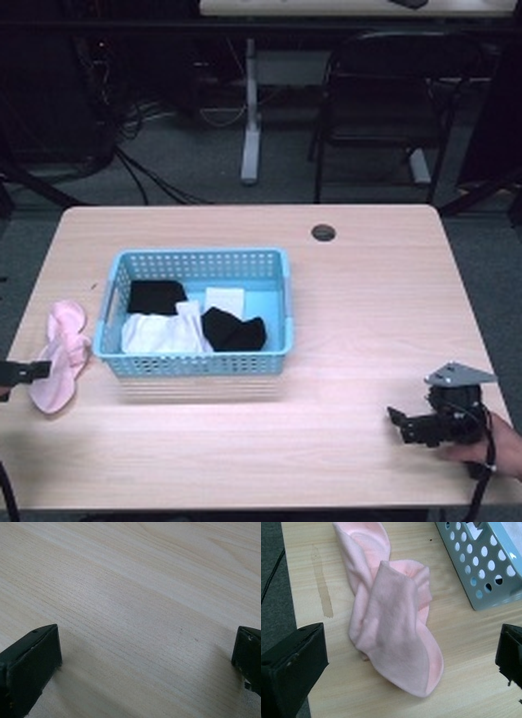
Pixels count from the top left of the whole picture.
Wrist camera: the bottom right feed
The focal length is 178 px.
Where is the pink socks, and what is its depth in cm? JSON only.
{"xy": [395, 623], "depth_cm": 16.0}
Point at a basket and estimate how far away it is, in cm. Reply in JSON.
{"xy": [483, 579], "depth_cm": 17.3}
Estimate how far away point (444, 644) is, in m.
0.191
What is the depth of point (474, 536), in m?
0.173
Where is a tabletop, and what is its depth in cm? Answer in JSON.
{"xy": [474, 657], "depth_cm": 19.1}
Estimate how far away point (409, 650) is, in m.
0.159
